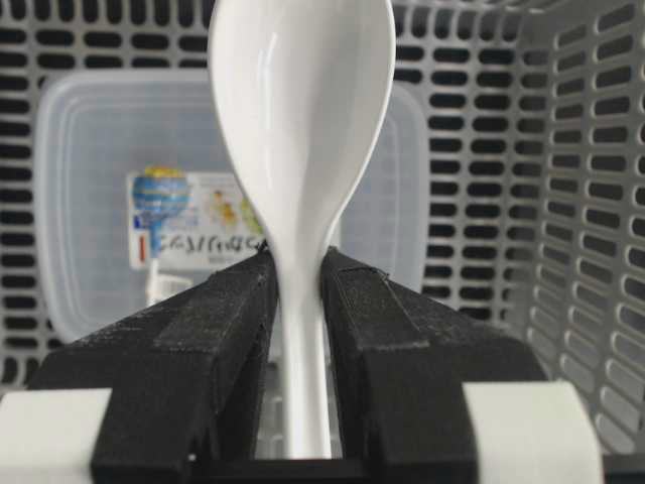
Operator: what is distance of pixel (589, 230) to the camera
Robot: The depth is 37.8 cm.
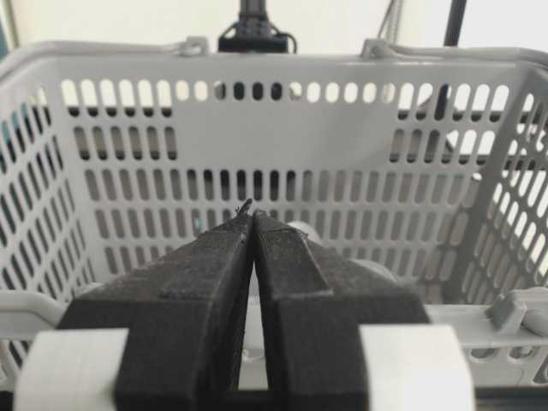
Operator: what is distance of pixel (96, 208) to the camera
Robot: The depth is 54.3 cm.
